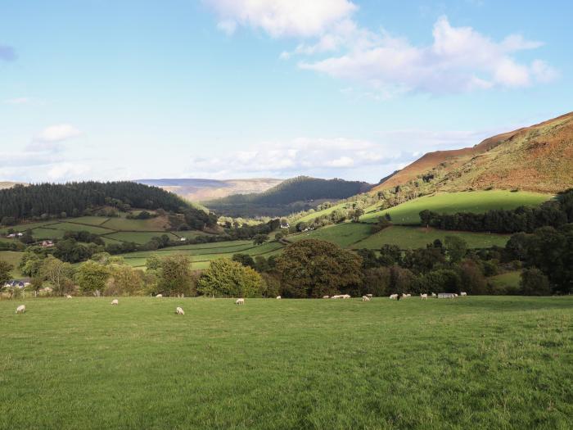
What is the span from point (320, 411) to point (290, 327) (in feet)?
60.4

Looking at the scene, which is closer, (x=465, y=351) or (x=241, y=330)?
(x=465, y=351)

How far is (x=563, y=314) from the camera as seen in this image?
2191cm

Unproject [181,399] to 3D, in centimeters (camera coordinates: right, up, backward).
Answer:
(-380, -665, -1259)

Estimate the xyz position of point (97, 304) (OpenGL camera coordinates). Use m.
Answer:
(-25.01, -11.78, -46.06)

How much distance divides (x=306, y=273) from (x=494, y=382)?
66453mm

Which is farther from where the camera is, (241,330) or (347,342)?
(241,330)

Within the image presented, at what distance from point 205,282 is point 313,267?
23871mm

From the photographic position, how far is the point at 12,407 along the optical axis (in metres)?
12.5

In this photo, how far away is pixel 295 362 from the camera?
16.1m

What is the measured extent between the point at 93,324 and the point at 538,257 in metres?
86.0

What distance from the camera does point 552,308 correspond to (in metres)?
31.3

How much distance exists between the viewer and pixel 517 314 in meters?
24.7

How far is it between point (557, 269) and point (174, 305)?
7472 centimetres

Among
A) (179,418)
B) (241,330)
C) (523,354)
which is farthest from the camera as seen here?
(241,330)

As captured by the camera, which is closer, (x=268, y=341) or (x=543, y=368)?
(x=543, y=368)

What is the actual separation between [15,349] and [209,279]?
54.3 meters

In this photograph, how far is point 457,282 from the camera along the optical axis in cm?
7938

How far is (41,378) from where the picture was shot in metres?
16.1

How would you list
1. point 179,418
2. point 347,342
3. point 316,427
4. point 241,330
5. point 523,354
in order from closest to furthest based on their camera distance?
point 316,427
point 179,418
point 523,354
point 347,342
point 241,330

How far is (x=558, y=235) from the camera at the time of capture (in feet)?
234

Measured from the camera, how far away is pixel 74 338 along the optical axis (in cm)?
2530

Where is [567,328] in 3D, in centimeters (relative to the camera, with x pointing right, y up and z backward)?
(1356, -545, -1683)
